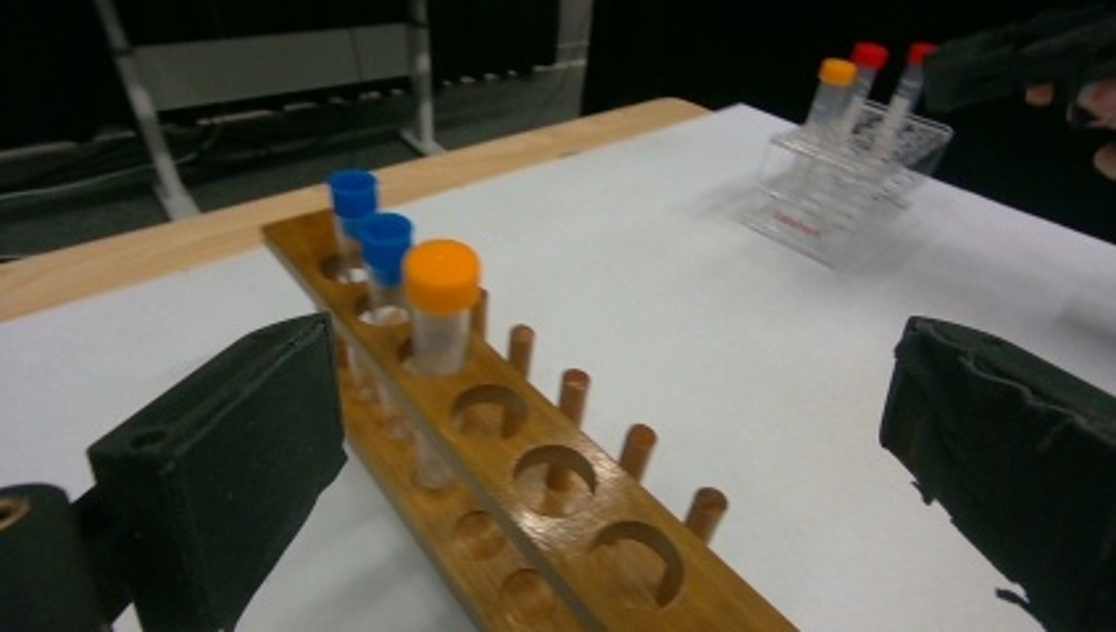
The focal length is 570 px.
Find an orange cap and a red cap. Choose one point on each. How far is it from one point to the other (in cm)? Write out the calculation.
Orange cap: at (440, 262), depth ≈ 15.5 cm
Red cap: at (869, 53), depth ≈ 41.2 cm
Offset across the image ≈ 31.3 cm
Depth offset = 41.2 - 15.5 = 25.7 cm
Straight-line distance = √(offset across the image² + depth offset²) = √(31.3² + 25.7²) = 40.5 cm
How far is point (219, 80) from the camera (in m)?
1.46
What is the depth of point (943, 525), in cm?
25.4
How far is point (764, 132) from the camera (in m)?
0.62
